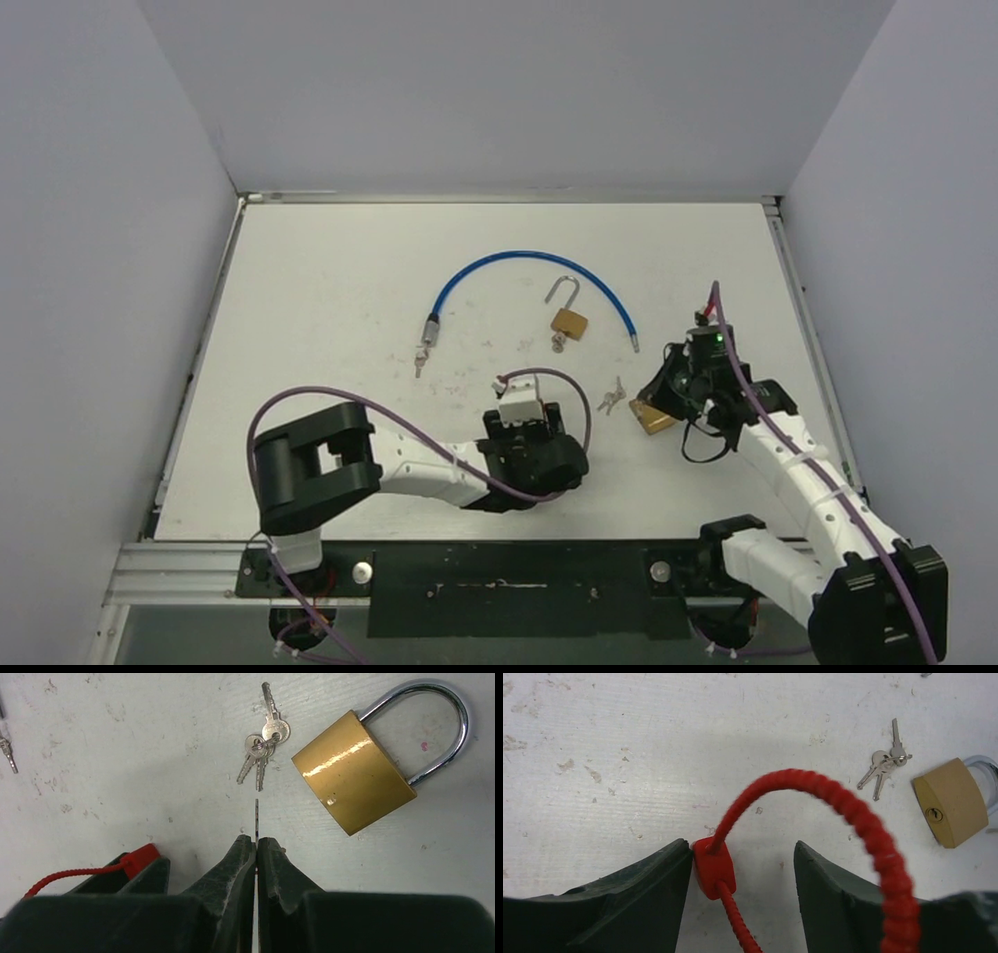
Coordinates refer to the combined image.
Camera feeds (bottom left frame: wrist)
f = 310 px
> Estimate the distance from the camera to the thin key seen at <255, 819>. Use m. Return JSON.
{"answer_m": 0.252}
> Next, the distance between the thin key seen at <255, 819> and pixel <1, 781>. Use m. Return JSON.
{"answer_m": 0.374}
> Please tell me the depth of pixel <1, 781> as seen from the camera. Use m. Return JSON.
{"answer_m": 0.416}
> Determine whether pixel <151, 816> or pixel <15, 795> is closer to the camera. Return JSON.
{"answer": "pixel <151, 816>"}
